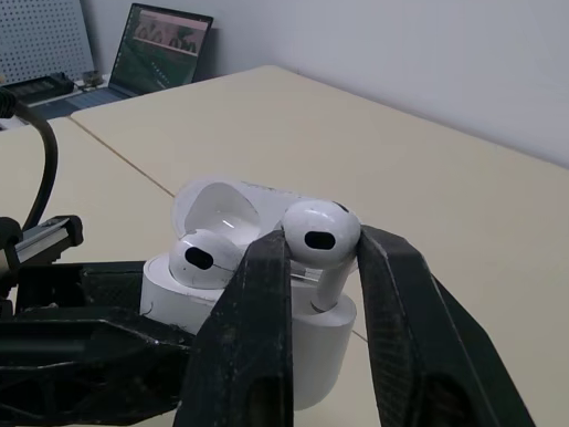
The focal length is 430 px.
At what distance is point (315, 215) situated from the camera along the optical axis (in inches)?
3.71

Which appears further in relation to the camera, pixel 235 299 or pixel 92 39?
pixel 92 39

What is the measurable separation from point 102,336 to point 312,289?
47 mm

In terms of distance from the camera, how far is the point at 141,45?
3.282 feet

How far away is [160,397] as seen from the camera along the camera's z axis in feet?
0.30

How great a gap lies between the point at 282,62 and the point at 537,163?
0.48 m

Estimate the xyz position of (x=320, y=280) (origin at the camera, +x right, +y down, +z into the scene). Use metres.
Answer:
(0.008, 0.015, 0.098)

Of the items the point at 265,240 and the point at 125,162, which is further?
the point at 125,162

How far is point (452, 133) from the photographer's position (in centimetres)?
61.5

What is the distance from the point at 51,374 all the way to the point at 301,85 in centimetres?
73.0

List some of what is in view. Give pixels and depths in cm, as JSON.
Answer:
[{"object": "case", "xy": [313, 351], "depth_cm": 10.5}]

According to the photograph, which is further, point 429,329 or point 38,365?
point 38,365

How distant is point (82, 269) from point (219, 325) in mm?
86

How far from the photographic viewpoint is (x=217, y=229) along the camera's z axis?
115 mm

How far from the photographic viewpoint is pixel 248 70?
880 mm

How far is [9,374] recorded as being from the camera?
8.8cm

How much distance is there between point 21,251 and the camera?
14.1 centimetres

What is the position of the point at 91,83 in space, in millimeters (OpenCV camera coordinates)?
(-495, -332, 1093)
